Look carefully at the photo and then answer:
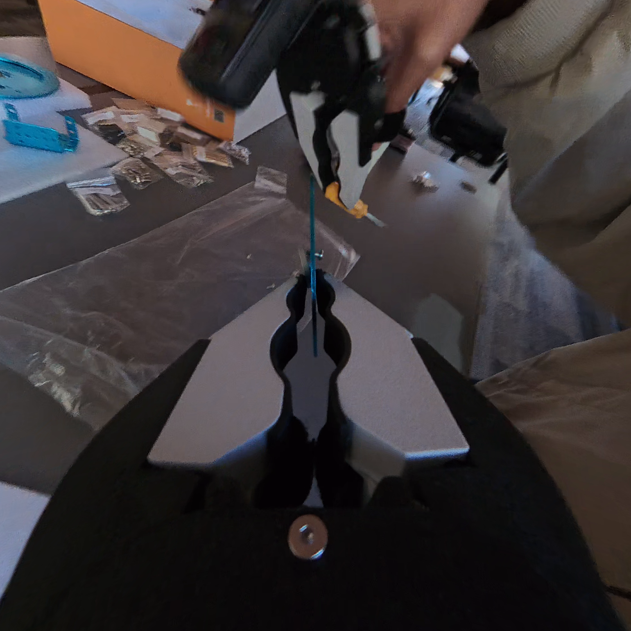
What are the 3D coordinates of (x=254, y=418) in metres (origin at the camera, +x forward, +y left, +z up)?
(0.073, 0.013, -0.022)

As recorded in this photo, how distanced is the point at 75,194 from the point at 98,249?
7.9 cm

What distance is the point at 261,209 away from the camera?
0.384 metres

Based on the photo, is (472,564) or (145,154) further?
(145,154)

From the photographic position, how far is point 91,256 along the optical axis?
275 millimetres

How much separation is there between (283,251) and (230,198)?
9.8cm

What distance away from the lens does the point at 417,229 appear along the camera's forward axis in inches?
18.39

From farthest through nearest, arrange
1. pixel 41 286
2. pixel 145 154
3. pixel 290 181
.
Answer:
1. pixel 290 181
2. pixel 145 154
3. pixel 41 286

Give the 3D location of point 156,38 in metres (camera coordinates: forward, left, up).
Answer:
(0.395, 0.195, 0.340)

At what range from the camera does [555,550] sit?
53 mm

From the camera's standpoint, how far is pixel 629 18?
17.4 cm

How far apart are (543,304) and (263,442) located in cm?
226.8

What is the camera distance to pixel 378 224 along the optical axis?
0.442m

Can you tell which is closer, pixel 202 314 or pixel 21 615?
pixel 21 615

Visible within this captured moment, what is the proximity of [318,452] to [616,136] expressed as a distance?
0.974 ft

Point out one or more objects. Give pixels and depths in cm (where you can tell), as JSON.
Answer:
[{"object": "clear plastic sheet", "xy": [100, 322]}, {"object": "orange-and-white box", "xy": [126, 41], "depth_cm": 40.9}, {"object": "thin blue plate", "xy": [312, 237]}]

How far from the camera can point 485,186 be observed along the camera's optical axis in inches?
25.69

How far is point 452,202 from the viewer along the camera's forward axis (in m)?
0.560
